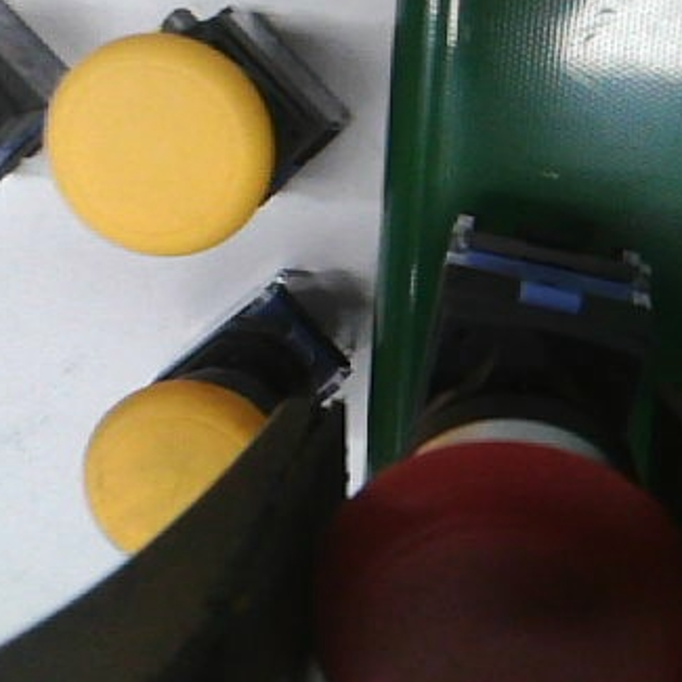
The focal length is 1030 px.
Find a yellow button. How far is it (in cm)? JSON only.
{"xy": [160, 129], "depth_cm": 17.4}
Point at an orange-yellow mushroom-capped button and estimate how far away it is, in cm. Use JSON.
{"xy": [173, 437], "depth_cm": 19.0}
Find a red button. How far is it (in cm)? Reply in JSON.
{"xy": [508, 586], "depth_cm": 9.9}
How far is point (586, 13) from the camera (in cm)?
17.3
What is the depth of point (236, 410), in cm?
19.1
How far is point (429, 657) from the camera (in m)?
0.100
